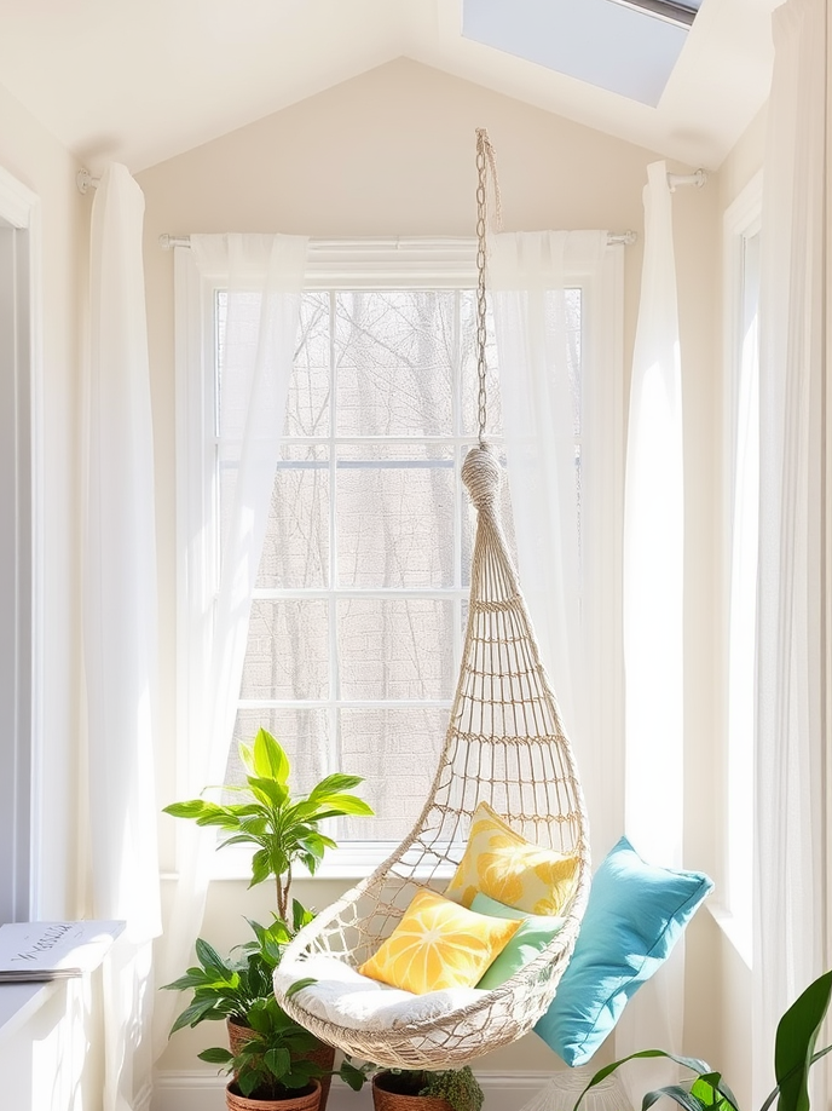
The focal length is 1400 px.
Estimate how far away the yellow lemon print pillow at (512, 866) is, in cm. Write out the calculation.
Endpoints: (464, 852), (575, 889)
Physical size ≈ 28.0 cm
Size in pixels = √((575 − 464)² + (889 − 852)²) = 117 px
Depth = focal length × physical size ÷ size in pixels = 1400 × 28.0 ÷ 117 = 335.0 cm
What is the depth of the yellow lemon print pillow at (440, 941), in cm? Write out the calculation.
Endpoints: (359, 970), (521, 920)
Physical size ≈ 38.5 cm
Size in pixels = √((521 − 359)² + (970 − 920)²) = 170 px
Depth = focal length × physical size ÷ size in pixels = 1400 × 38.5 ÷ 170 = 317.1 cm
